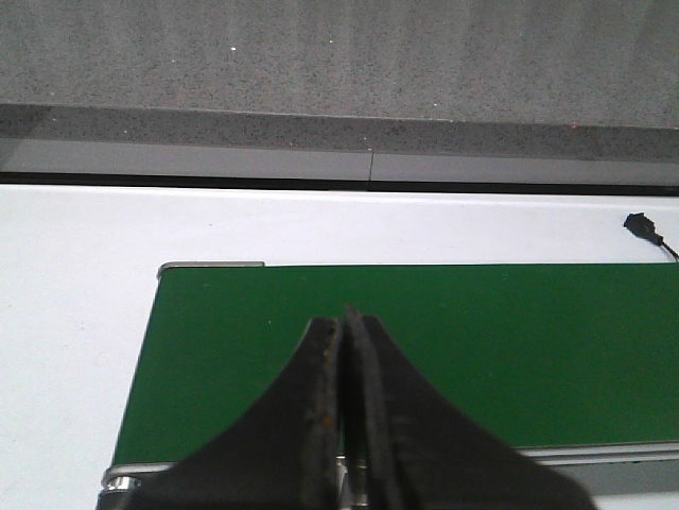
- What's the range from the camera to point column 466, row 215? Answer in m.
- 0.573 m
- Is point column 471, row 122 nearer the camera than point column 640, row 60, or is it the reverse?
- point column 471, row 122
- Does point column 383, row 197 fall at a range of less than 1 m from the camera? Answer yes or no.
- yes
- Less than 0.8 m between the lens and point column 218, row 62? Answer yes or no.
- yes
